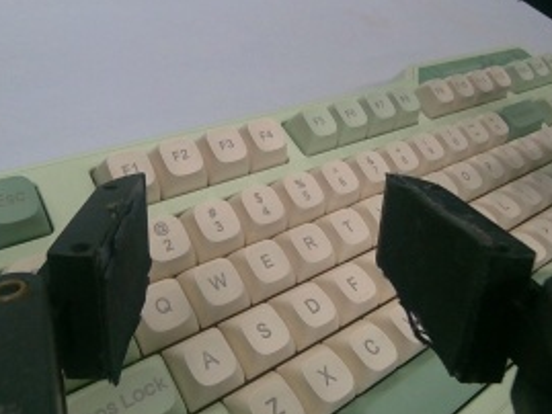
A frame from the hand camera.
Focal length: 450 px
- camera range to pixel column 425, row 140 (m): 0.21
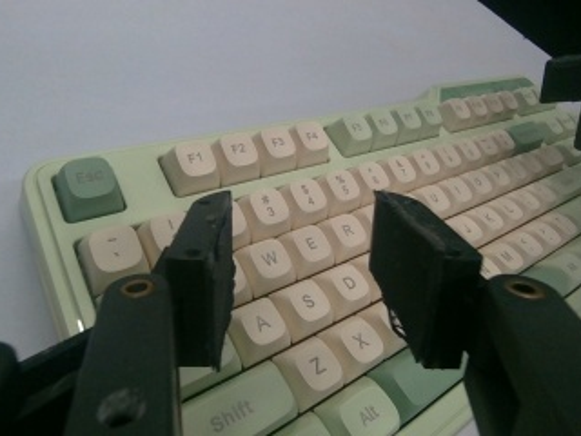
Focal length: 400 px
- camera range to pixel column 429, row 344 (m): 0.08
